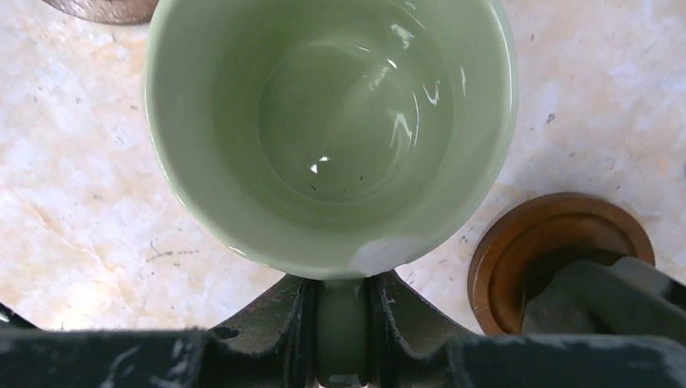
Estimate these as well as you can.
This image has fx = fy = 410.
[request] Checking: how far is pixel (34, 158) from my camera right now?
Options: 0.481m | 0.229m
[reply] 0.229m
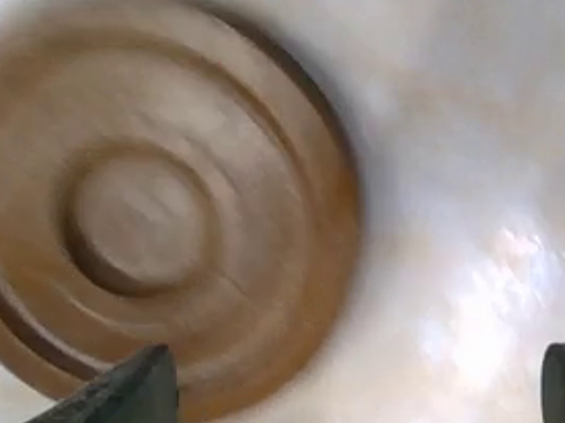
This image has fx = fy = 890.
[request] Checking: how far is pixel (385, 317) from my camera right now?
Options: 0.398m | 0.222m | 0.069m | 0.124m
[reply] 0.222m
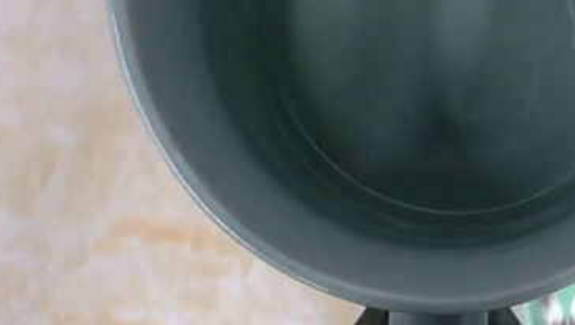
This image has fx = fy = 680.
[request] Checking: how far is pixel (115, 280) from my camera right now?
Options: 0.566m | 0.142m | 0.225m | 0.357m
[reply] 0.357m
